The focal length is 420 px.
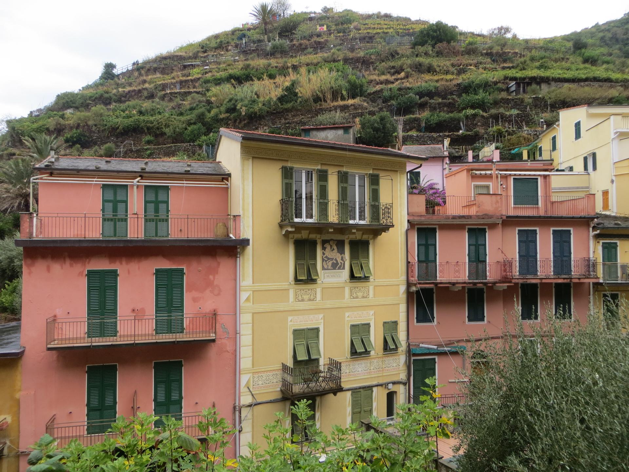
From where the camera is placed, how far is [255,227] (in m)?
15.0

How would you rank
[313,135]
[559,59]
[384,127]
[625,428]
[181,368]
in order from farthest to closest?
[559,59]
[384,127]
[313,135]
[181,368]
[625,428]

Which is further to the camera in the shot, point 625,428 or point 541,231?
point 541,231

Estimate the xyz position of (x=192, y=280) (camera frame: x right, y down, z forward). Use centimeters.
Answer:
(-419, 154, 1439)

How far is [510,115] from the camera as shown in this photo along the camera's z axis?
4325 centimetres

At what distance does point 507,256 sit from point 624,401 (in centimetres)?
1334

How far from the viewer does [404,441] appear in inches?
310

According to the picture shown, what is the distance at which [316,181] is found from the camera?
16.1m

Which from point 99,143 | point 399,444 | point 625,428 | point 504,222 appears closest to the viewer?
point 625,428

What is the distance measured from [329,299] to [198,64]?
6701cm

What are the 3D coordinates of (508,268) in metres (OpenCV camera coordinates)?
(8.55, 1.42, 18.38)

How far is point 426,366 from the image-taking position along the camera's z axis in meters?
17.7

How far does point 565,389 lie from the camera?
749 centimetres

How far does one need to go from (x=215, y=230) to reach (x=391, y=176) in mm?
7617

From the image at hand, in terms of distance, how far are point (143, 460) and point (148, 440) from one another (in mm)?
746

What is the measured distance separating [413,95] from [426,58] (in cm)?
1946

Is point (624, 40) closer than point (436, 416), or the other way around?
point (436, 416)

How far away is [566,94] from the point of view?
4619cm

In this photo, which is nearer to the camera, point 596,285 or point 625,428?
point 625,428

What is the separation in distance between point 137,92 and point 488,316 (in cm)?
5971

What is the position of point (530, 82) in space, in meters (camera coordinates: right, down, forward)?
(25.98, -18.46, 50.28)

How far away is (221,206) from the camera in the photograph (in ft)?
52.5

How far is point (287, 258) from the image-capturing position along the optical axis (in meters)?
15.6
